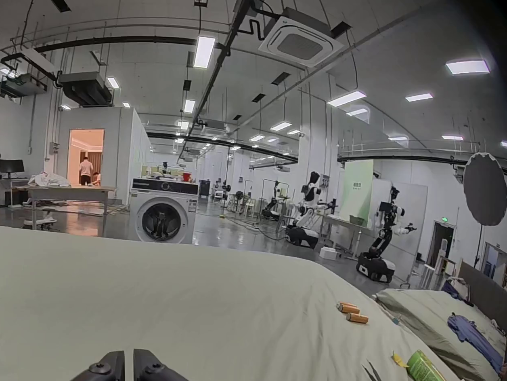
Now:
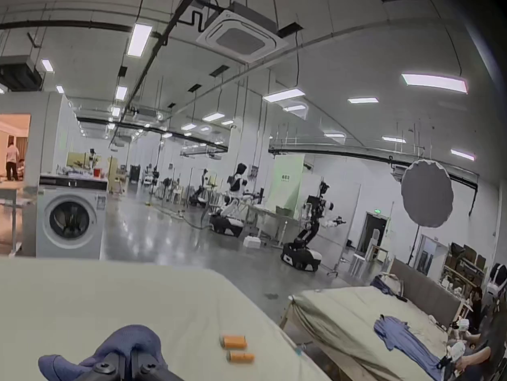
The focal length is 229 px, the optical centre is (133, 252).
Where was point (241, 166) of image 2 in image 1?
[314, 175]
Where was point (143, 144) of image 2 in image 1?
[211, 158]
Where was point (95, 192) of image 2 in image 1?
[186, 195]
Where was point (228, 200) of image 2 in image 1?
[303, 211]
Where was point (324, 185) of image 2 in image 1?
[394, 190]
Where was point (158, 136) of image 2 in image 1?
[225, 150]
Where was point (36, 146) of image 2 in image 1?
[111, 159]
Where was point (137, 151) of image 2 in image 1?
[205, 165]
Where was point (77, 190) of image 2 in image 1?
[170, 193]
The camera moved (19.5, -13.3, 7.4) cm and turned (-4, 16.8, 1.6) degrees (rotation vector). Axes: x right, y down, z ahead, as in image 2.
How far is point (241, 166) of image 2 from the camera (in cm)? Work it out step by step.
In image 1: (314, 175)
Lens distortion: too large to triangulate
Depth by eye ≈ 427.0 cm
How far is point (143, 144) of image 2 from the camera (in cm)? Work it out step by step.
In image 1: (211, 158)
Lens distortion: too large to triangulate
Depth by eye ≈ 734.2 cm
